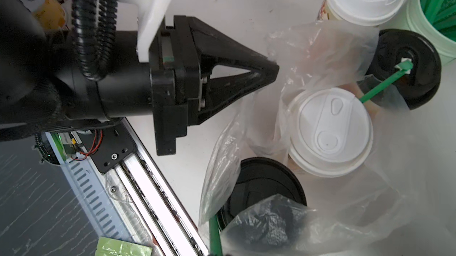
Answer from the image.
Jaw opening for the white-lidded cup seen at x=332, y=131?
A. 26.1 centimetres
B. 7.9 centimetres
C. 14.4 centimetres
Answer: B.
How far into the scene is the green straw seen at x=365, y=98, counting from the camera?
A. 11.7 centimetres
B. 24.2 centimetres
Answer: B.
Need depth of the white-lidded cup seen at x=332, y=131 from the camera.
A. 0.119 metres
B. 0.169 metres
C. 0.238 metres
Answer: C.
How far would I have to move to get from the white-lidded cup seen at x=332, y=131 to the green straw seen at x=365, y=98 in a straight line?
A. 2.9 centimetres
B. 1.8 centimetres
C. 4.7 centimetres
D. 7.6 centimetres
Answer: C.
